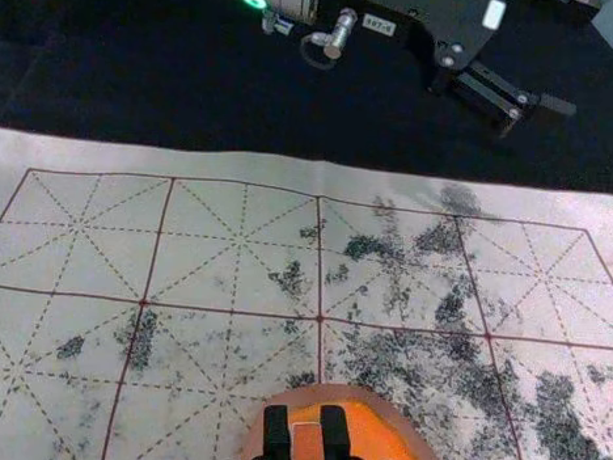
Which of the two, the spot at <558, 8> or the spot at <549, 85>, is further from the camera?

the spot at <549, 85>

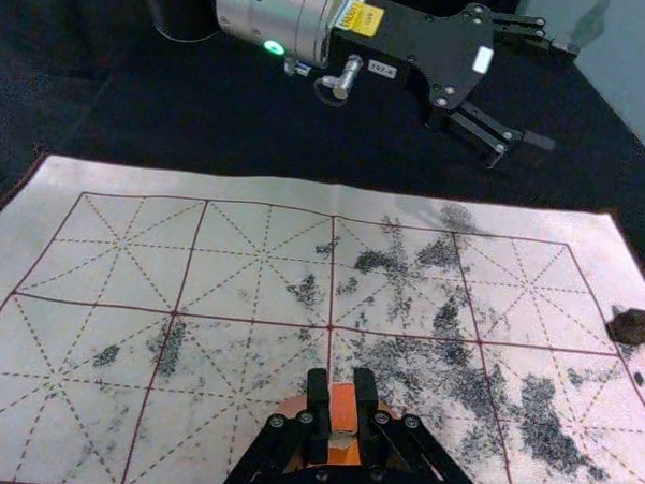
Which of the two, the block @ <343, 410> or the spot at <54, 114>, is further from the camera?

the spot at <54, 114>

